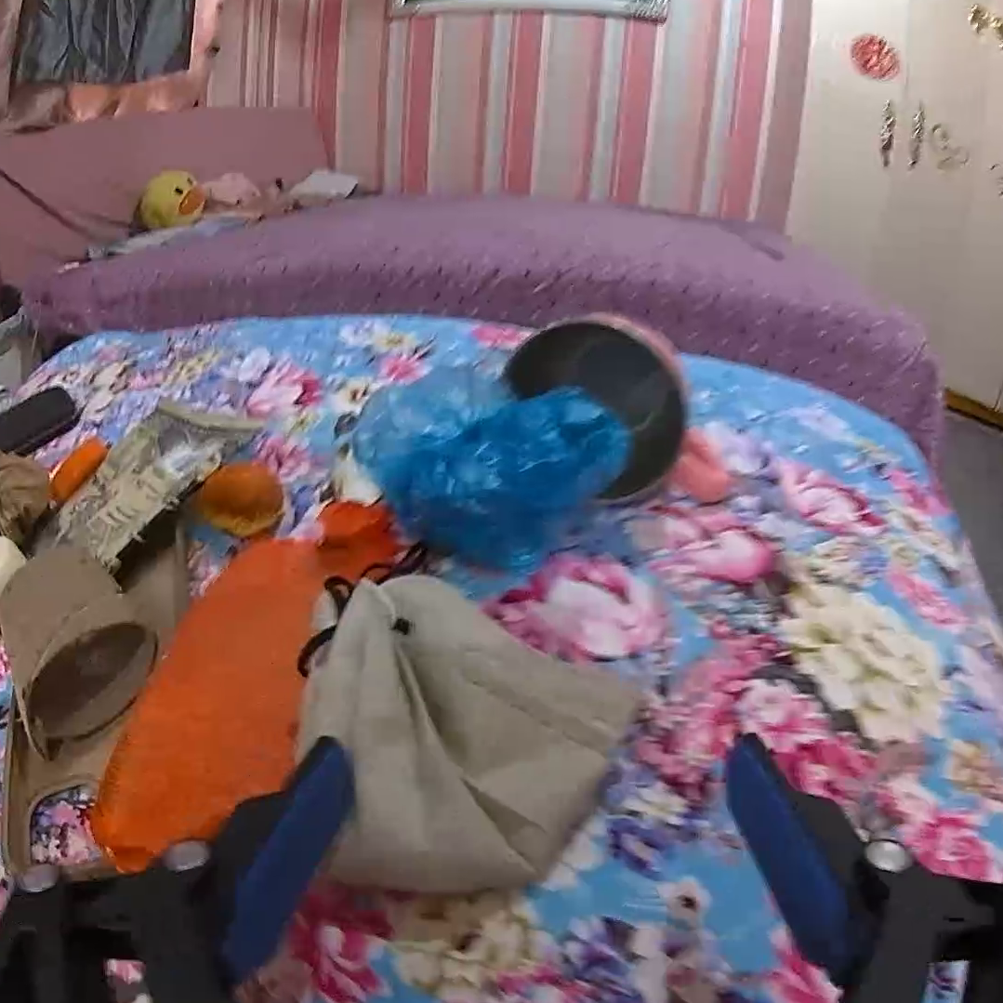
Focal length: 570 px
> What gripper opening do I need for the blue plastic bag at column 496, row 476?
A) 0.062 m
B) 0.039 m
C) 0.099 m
A) 0.062 m
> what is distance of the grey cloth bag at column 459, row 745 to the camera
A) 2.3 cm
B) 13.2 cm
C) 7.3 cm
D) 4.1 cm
B) 13.2 cm
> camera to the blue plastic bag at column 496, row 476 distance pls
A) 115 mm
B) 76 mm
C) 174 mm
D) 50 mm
C) 174 mm
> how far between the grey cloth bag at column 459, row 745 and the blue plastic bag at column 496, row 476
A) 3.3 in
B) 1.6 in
A) 3.3 in
